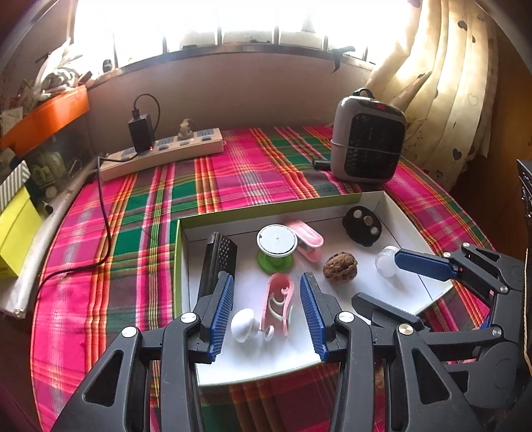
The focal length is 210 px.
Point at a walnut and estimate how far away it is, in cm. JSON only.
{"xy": [339, 268], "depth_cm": 16.2}
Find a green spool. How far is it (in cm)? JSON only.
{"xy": [276, 245], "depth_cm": 16.7}
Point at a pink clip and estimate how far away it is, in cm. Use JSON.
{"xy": [278, 304], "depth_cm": 15.0}
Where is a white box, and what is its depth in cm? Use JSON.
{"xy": [383, 212], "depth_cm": 23.1}
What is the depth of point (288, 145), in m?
0.391
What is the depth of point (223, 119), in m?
0.463
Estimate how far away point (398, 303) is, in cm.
15.9
